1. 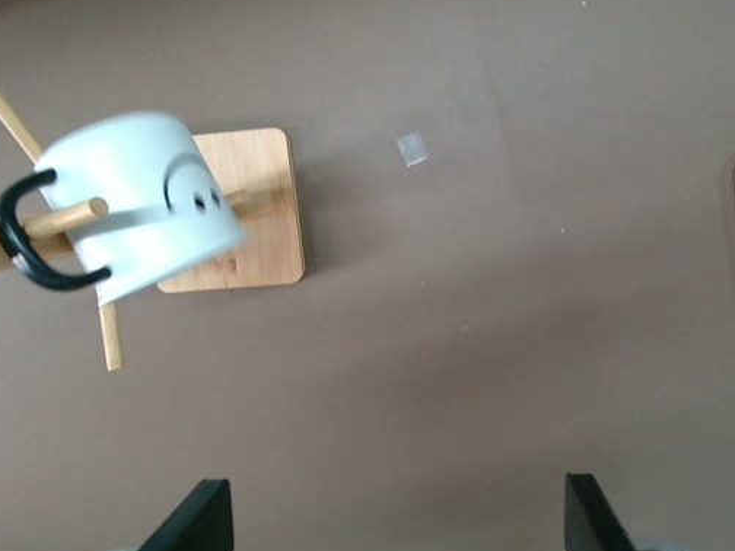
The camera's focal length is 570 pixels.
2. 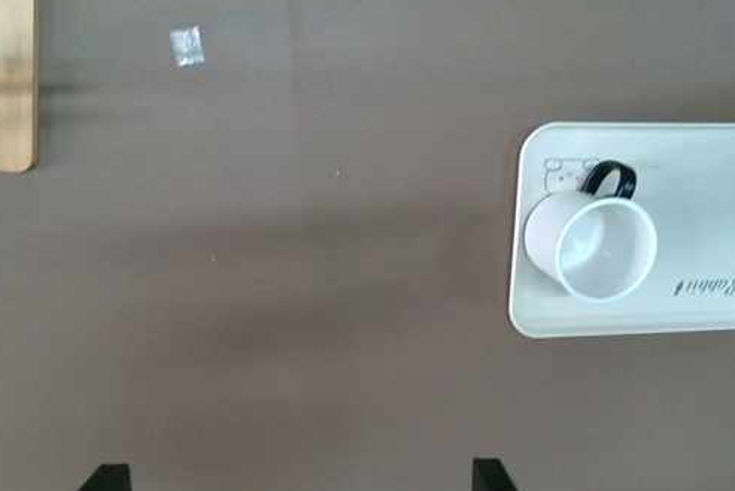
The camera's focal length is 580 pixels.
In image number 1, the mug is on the left.
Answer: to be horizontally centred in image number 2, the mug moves left.
